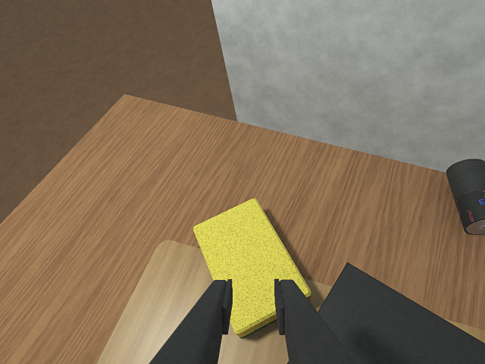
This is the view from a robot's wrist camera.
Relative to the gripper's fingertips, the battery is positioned 0.19 m to the right, 0.02 m up and 0.15 m forward.
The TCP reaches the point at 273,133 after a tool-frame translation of 0.02 m to the right, 0.08 m up and 0.26 m forward.
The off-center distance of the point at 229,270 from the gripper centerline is 0.02 m to the left.
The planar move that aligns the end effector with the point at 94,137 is 0.22 m to the left and 0.08 m up.
